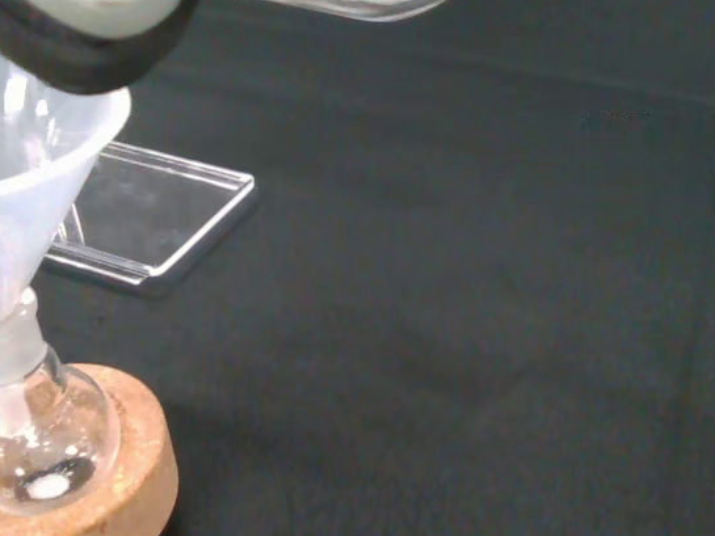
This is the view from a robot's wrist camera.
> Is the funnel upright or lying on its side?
The funnel is upright, with its wide mouth facing up.
> ok so pixel (x=606, y=271) and the flask @ (x=30, y=438), which one is further away from the camera in this shot
Pixel (x=606, y=271).
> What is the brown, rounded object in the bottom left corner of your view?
It looks like a cork ring, used as a stand.
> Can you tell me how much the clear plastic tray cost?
No, I can't tell its price just from looking at it.
> I want to know how far pixel (x=38, y=384) is from the camera. A rough figure will do.
244 millimetres.
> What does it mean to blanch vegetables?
Boil them briefly, then chill in ice water.
